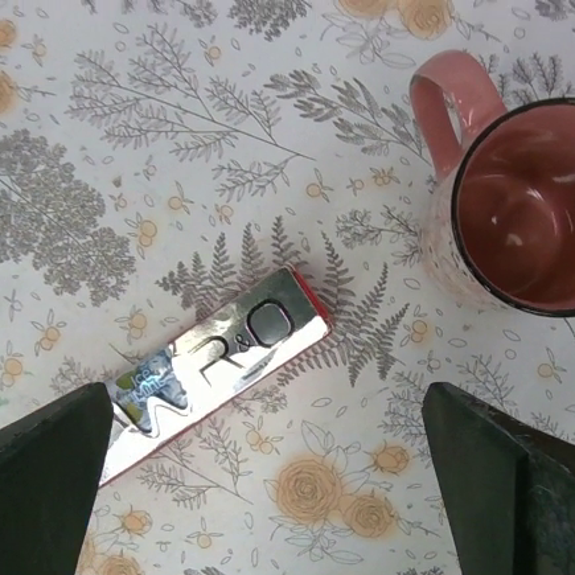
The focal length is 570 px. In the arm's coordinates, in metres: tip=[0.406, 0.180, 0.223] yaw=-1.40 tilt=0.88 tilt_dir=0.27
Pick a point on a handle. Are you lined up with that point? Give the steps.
Handle: at (448, 76)
Where the gripper would land if lowered straight down: (313, 353)
Gap right in the picture ≈ 0.063 m
Gap up in the picture ≈ 0.121 m
Picture right, in the arm's axes = (cos(yaw), sin(yaw)) = (cos(-1.40), sin(-1.40)) = (0.170, -0.985)
Picture up, in the arm's axes = (-sin(yaw), cos(yaw)) = (0.985, 0.170)
Move = gap right * picture right + gap up * picture up = 0.063 * (0.170, -0.985) + 0.121 * (0.985, 0.170) = (0.130, -0.041) m
New position = tip + move = (0.406, 0.180) + (0.130, -0.041) = (0.536, 0.139) m
Distance to move = sqrt(0.130^2 + (-0.041)^2) = 0.136 m
Lined up (within 0.02 m)? 0.136 >= 0.02, so no
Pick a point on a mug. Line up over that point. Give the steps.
Mug: at (550, 224)
Where the gripper would land if lowered straight down: (313, 353)
Gap right in the picture ≈ 0.138 m
Gap up in the picture ≈ 0.075 m
Picture right, in the arm's axes = (cos(yaw), sin(yaw)) = (cos(-1.40), sin(-1.40)) = (0.170, -0.985)
Picture up, in the arm's axes = (-sin(yaw), cos(yaw)) = (0.985, 0.170)
Move = gap right * picture right + gap up * picture up = 0.138 * (0.170, -0.985) + 0.075 * (0.985, 0.170) = (0.097, -0.123) m
New position = tip + move = (0.406, 0.180) + (0.097, -0.123) = (0.503, 0.057) m
Distance to move = sqrt(0.097^2 + (-0.123)^2) = 0.157 m
Lined up before moving (within 0.02 m)? 0.157 >= 0.02, so no
